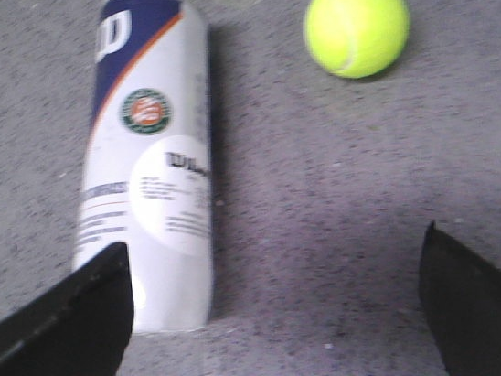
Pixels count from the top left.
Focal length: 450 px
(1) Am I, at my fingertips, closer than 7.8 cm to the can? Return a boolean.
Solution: false
